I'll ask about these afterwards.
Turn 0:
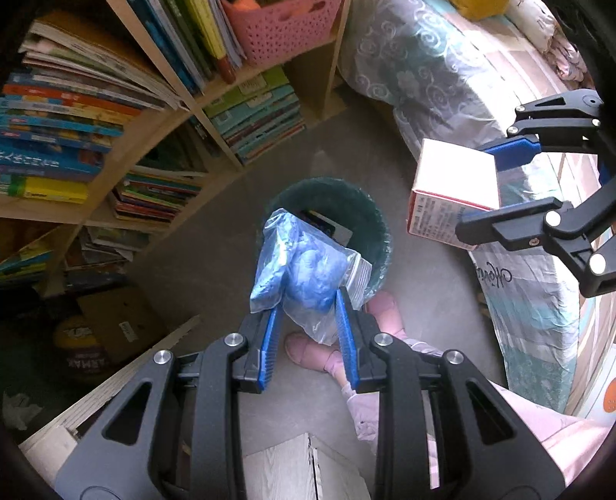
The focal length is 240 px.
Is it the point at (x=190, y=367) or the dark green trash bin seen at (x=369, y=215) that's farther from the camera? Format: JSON {"result": "dark green trash bin seen at (x=369, y=215)"}
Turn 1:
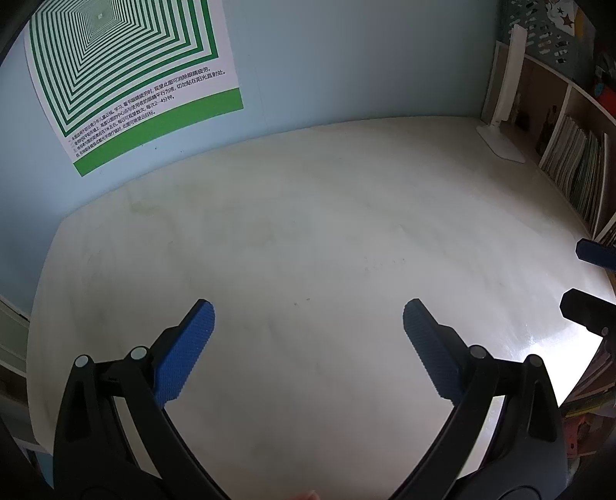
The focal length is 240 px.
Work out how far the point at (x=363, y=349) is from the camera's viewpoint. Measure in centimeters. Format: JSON {"result_cm": 21.3}
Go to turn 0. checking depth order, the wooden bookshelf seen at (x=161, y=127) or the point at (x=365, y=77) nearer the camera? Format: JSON {"result": "wooden bookshelf seen at (x=161, y=127)"}
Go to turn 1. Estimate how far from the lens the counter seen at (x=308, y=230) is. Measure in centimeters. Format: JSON {"result_cm": 30.6}
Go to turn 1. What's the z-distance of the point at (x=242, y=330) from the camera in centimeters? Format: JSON {"result_cm": 23.3}
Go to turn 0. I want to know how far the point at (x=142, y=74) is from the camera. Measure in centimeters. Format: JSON {"result_cm": 16.4}
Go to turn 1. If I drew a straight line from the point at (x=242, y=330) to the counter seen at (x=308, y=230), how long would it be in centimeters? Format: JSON {"result_cm": 14.8}
